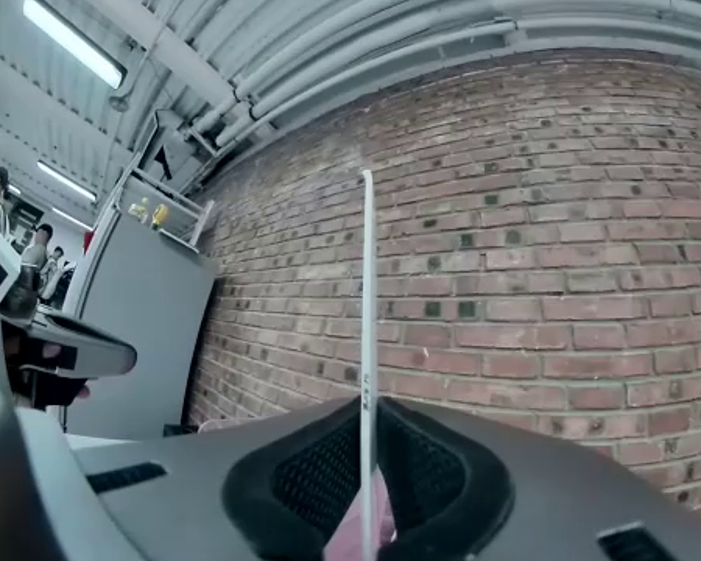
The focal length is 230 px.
- relative depth the surface at (304, 296) wrt the surface at (493, 250): 0.281 m
- camera-to-surface at (307, 91) distance: 1.132 m
- the surface at (176, 128) z-depth: 1.716 m
- the surface at (223, 267) vs the surface at (474, 334) nearer: the surface at (474, 334)
